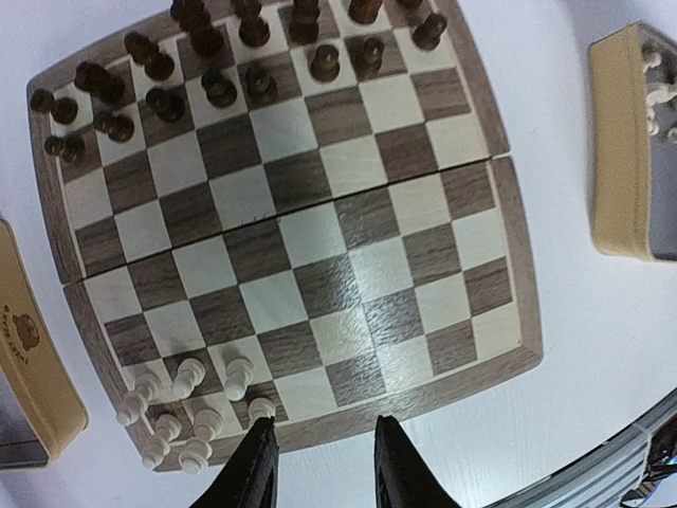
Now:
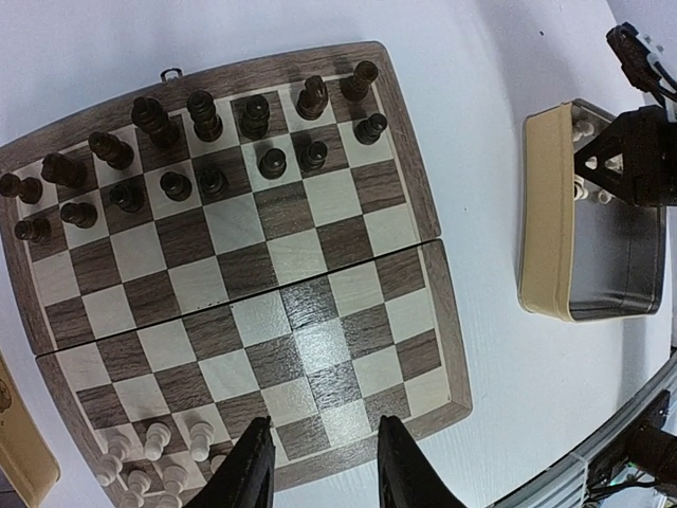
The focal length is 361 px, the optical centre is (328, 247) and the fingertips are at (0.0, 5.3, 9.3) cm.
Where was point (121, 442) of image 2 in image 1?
[149, 380]
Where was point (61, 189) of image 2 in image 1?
[97, 106]
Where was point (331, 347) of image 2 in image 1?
[391, 271]
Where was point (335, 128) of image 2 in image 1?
[391, 34]
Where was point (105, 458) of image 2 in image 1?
[129, 396]
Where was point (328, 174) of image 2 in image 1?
[385, 79]
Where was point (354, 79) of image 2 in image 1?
out of view
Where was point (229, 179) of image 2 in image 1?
[277, 82]
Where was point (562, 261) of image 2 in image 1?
[640, 191]
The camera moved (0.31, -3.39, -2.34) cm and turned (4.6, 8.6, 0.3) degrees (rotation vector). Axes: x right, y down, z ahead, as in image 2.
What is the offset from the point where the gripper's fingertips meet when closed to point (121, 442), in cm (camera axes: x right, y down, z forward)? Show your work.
Match in image 1: (149, 380)
Lens distortion: too large to triangulate
Depth ~ 18.5 cm
Right of the camera ~ -13.6 cm
Down from the camera ~ 12.7 cm
From the fingertips = (right, down, depth) - fingertips = (-13.6, 12.7, 18.5) - (0.0, 5.3, 9.3) = (-13.6, 7.4, 9.2) cm
Between the fingers? no
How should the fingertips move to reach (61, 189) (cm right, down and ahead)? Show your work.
Match in image 1: (97, 106)
Lens distortion: too large to triangulate
Depth ~ 18.1 cm
Right of the camera ~ -16.7 cm
Down from the camera ~ -3.6 cm
From the fingertips = (right, down, depth) - fingertips = (-16.7, -3.6, 18.1) - (0.0, 5.3, 9.3) = (-16.7, -8.9, 8.8) cm
Between the fingers? no
